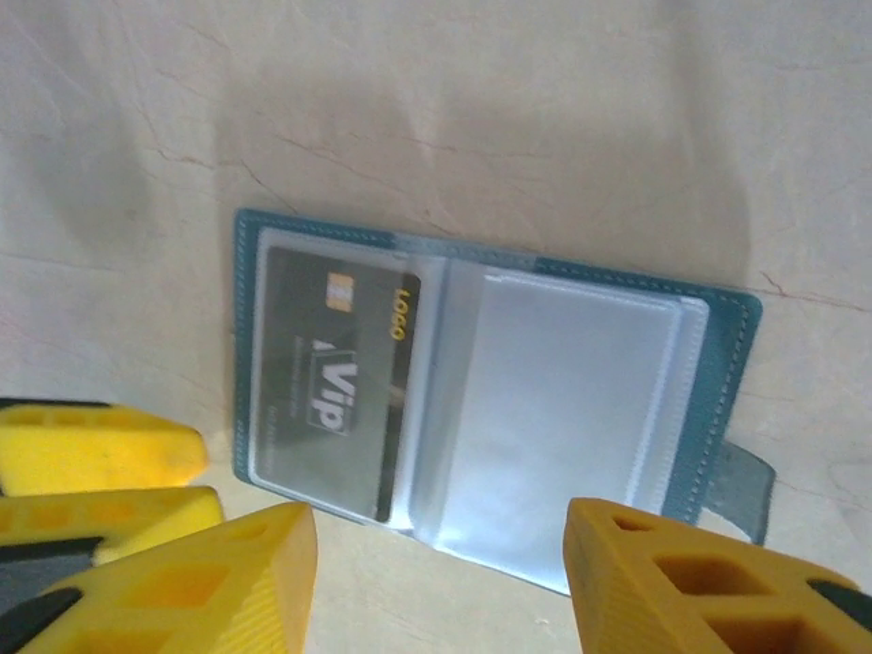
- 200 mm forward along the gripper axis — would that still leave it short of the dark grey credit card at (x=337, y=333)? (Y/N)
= N.
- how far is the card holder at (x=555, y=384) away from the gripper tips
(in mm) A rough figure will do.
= 68
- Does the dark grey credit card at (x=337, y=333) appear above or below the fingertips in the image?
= Above.
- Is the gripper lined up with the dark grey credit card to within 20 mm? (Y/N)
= N.
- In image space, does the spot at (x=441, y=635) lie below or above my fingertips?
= Below.
